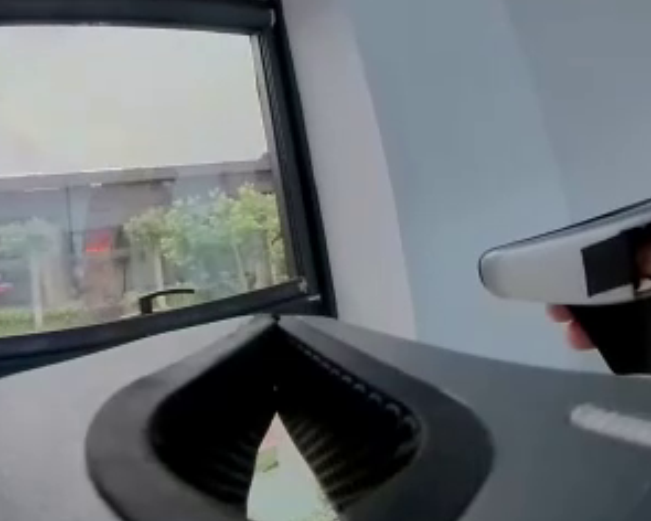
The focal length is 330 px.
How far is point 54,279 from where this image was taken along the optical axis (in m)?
0.57

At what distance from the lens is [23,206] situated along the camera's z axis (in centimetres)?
51.8

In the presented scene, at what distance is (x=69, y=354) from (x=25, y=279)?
18.1 centimetres

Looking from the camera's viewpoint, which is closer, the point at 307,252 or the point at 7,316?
the point at 7,316

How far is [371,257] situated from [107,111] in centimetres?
67.4

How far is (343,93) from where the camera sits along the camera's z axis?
0.66 metres

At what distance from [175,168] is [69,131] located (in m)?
0.26

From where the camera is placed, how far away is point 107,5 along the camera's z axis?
0.50 meters

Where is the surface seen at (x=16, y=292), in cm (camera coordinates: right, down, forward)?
(-61.6, 11.2, 53.1)

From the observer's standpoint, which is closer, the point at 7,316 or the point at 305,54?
the point at 7,316

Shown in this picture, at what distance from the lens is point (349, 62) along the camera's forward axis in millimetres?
615

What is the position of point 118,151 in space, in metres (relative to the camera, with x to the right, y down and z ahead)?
(-0.459, -0.222, 0.619)

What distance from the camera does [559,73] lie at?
1.04 metres

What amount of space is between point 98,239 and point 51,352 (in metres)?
0.25

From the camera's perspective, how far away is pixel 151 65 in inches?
24.82

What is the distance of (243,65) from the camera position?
770 mm

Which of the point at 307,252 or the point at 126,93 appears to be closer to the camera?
the point at 126,93

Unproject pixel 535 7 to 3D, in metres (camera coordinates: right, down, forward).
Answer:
(0.892, -0.914, 0.990)

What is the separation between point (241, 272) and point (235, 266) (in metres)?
0.02

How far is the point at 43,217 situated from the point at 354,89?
71.6 centimetres

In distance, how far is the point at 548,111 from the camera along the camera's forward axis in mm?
1124
